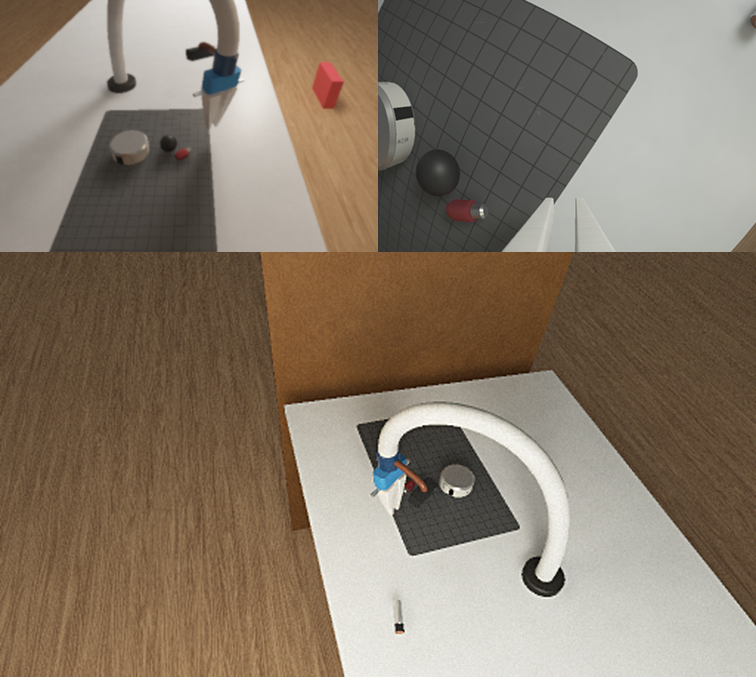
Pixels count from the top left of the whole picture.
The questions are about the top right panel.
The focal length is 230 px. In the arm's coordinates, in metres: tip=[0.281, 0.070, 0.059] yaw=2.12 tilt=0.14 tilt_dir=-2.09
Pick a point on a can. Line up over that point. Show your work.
Can: pixel (382, 124)
Where the gripper would land: (568, 188)
Offset right in the picture ~ -0.159 m
Offset up in the picture ~ 0.060 m
Picture right, in the arm's axes = (cos(yaw), sin(yaw)) = (cos(2.12), sin(2.12)) = (-0.522, 0.853)
Picture up, in the arm's axes = (-sin(yaw), cos(yaw)) = (-0.853, -0.522)
Move = offset right * picture right + offset up * picture up = -0.159 * (-0.522, 0.853) + 0.060 * (-0.853, -0.522) = (0.032, -0.167) m
New position = tip + move = (0.281, 0.070) + (0.032, -0.167) = (0.313, -0.097) m
Length of the move = sqrt(0.032**2 + (-0.167)**2) = 0.170 m
Lined up before moving (within 0.02 m)? 0.170 >= 0.02, so no
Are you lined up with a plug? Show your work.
Plug: pixel (466, 210)
Where the gripper would land: (568, 188)
Offset right in the picture ~ -0.087 m
Offset up in the picture ~ -0.017 m
Picture right, in the arm's axes = (cos(yaw), sin(yaw)) = (cos(2.12), sin(2.12)) = (-0.522, 0.853)
Picture up, in the arm's axes = (-sin(yaw), cos(yaw)) = (-0.853, -0.522)
Move = offset right * picture right + offset up * picture up = -0.087 * (-0.522, 0.853) + (-0.017) * (-0.853, -0.522) = (0.060, -0.065) m
New position = tip + move = (0.281, 0.070) + (0.060, -0.065) = (0.341, 0.005) m
Length of the move = sqrt(0.060**2 + (-0.065)**2) = 0.088 m
Lined up (within 0.02 m)? 0.088 >= 0.02, so no
